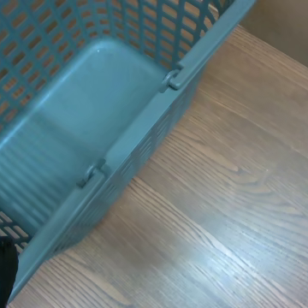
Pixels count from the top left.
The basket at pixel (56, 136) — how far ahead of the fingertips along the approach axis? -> 38.1 centimetres more.
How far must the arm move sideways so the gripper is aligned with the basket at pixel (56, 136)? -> That's 18.3 centimetres to the left.
